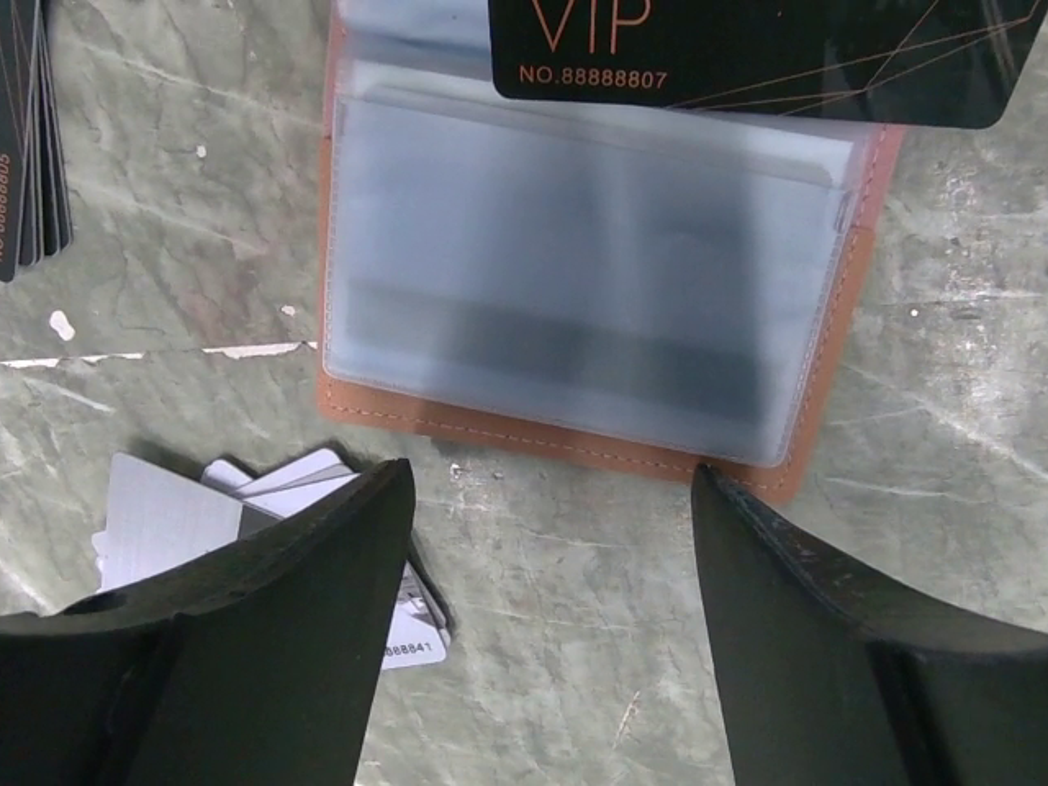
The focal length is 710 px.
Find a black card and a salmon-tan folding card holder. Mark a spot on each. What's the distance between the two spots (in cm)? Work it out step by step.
Black card: pixel (883, 61), depth ~ 11.3 cm
Salmon-tan folding card holder: pixel (598, 261), depth ~ 13.3 cm
Difference in the image plane ~ 5.4 cm
Depth difference = 13.3 - 11.3 = 2.0 cm
Straight-line distance = sqrt(difference in the image plane**2 + depth difference**2) = sqrt(5.4**2 + 2.0**2) = 5.8 cm
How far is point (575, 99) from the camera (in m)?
0.122
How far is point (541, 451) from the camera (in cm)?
15.6
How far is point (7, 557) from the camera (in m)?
0.199
